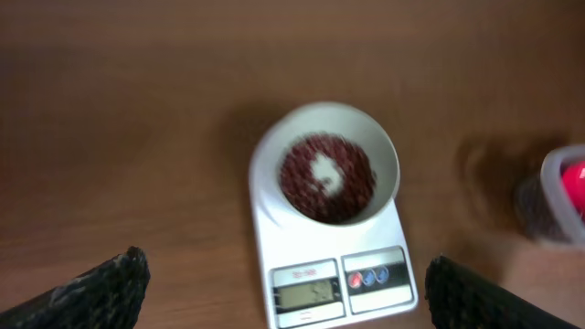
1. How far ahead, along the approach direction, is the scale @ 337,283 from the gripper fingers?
Estimated 0.140 m.
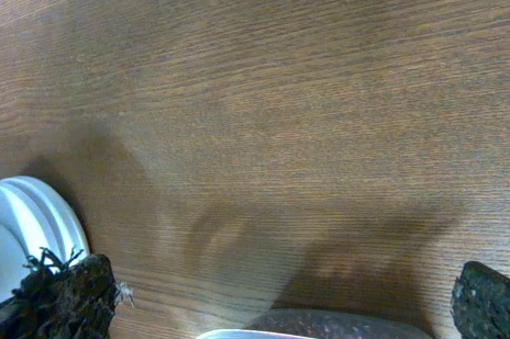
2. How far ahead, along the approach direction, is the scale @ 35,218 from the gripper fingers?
Estimated 0.174 m.
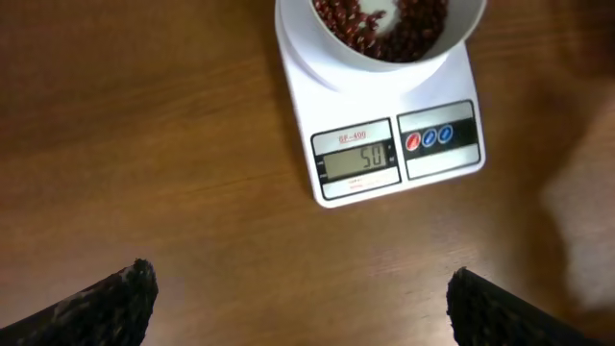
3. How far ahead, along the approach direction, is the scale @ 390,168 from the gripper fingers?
Estimated 0.167 m.
